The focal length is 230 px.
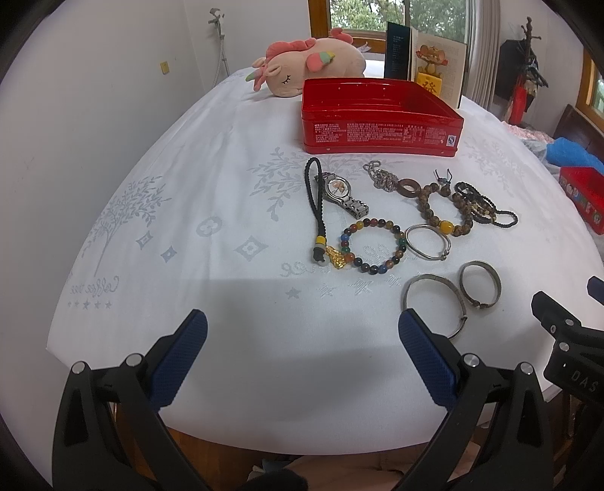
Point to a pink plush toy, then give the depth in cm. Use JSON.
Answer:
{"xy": [305, 65], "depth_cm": 42.9}

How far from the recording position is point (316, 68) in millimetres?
417

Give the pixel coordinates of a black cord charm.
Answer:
(319, 215)

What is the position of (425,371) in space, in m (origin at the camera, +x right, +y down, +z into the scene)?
(0.050, 0.050, 0.075)

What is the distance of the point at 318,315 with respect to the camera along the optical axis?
179 millimetres

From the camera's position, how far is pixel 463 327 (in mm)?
152

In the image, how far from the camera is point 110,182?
834 millimetres

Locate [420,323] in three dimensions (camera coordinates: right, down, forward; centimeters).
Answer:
(5.2, 3.3, 8.9)

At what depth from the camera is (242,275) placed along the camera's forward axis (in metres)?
0.208

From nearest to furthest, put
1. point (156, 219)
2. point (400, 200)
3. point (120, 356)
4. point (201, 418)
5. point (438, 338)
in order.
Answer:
point (438, 338), point (201, 418), point (120, 356), point (400, 200), point (156, 219)

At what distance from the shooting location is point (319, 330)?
0.171 metres

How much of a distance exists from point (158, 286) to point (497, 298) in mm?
342

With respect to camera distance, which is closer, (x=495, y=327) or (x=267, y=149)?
(x=495, y=327)

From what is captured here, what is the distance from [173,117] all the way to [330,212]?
158.7 cm

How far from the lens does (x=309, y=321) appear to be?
0.176 metres

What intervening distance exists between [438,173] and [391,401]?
0.932 ft

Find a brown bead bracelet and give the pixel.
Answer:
(446,210)

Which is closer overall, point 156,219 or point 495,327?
point 495,327

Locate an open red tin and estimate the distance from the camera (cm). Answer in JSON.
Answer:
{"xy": [381, 113], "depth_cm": 25.6}

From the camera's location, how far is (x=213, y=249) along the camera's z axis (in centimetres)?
23.1

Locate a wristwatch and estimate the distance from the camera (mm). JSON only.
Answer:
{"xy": [341, 192], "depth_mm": 249}

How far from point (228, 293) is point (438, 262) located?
0.644 ft

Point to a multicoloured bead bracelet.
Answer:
[372,246]
